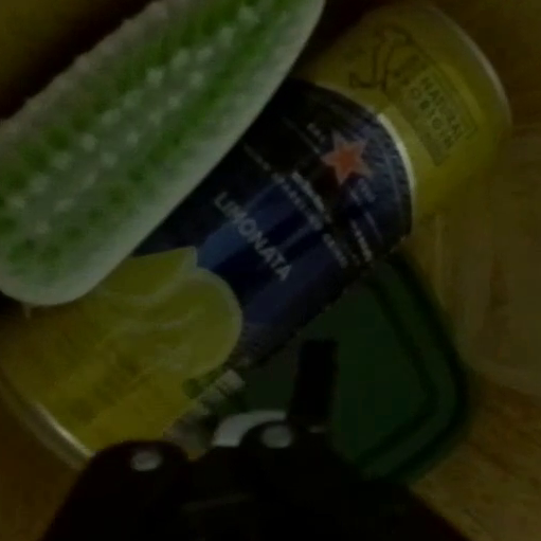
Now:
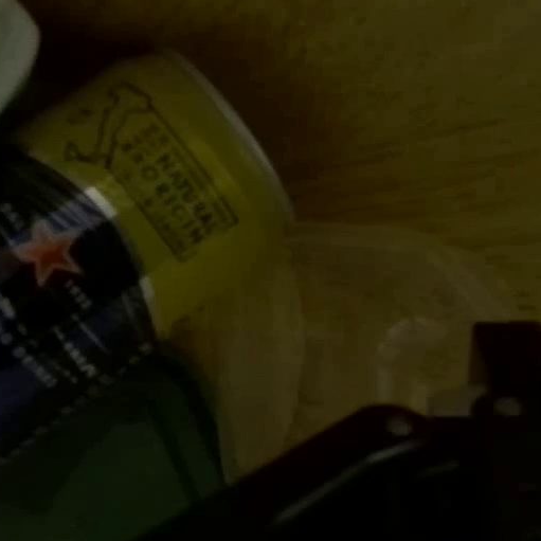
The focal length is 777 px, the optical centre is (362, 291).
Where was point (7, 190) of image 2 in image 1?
[310, 112]
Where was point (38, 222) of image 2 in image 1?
[336, 136]
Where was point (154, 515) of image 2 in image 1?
[383, 397]
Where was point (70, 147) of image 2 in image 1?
[352, 77]
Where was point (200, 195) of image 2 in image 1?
[452, 108]
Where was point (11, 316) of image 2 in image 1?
[321, 208]
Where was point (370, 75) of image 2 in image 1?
out of view
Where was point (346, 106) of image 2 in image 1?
out of view
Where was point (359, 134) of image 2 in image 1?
out of view
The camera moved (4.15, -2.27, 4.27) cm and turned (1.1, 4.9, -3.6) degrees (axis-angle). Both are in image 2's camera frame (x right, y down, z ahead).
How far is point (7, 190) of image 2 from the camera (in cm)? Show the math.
Match in image 1: (310, 112)
Lens distortion: small
Corrected for the turn = (310, 112) rotated by (-1.1, -4.9, 3.6) degrees = (254, 121)
Parallax in x = 254 - 7 = 247 px
Pixels from centre = 254 - 362 = -108 px
Depth = (focal length * move right - pixels from centre * move ahead) / parallax = (777 * 4.15 - (-108) * 4.27) / 247 = (3224.55 - (-461.16)) / 247 = 3685.71 / 247 = 14.9 cm
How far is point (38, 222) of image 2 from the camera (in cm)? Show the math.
Match in image 1: (336, 136)
Lens distortion: small
Corrected for the turn = (336, 136) rotated by (-1.1, -4.9, 3.6) degrees = (279, 147)
Parallax in x = 279 - 38 = 241 px
Pixels from centre = 279 - 362 = -83 px
Depth = (focal length * move right - pixels from centre * move ahead) / parallax = (777 * 4.15 - (-83) * 4.27) / 241 = (3224.55 - (-354.41)) / 241 = 3578.96 / 241 = 14.9 cm
